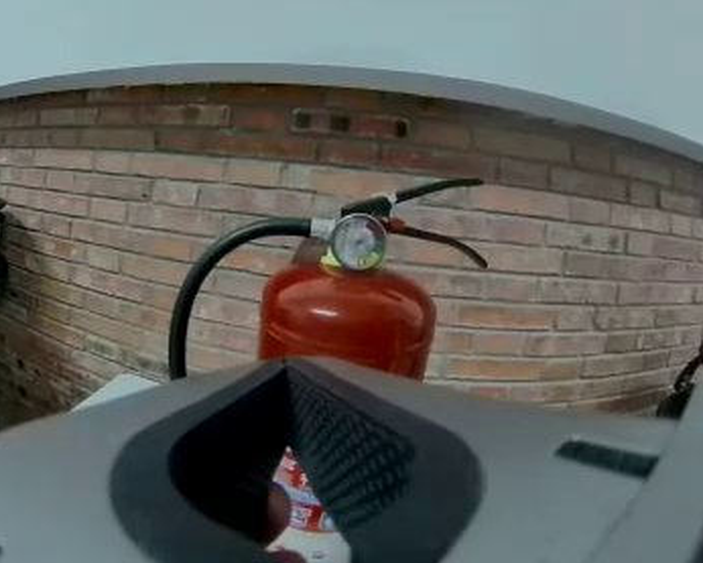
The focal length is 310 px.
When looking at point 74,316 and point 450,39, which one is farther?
point 74,316

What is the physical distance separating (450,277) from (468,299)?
0.063m

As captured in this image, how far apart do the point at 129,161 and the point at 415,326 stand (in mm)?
692

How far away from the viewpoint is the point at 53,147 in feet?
1.660

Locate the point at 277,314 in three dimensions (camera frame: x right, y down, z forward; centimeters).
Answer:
(-4.7, 2.2, 19.6)

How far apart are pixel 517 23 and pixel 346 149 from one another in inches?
15.11

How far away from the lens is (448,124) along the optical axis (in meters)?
0.560

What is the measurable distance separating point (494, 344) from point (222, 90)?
2.595 feet

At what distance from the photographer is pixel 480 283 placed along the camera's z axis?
633mm

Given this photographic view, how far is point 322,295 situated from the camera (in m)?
0.193

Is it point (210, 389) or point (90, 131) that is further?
point (90, 131)

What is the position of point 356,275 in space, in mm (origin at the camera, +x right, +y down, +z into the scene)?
(3, -4, 206)

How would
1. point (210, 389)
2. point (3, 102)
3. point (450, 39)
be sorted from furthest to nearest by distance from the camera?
point (3, 102) > point (450, 39) > point (210, 389)

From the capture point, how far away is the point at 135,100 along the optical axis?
1.642ft

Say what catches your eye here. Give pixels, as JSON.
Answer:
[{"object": "brick wall", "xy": [608, 275]}]

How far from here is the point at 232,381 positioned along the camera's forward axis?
0.319 ft

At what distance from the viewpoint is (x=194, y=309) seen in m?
0.615

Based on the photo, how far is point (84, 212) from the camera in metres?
0.552
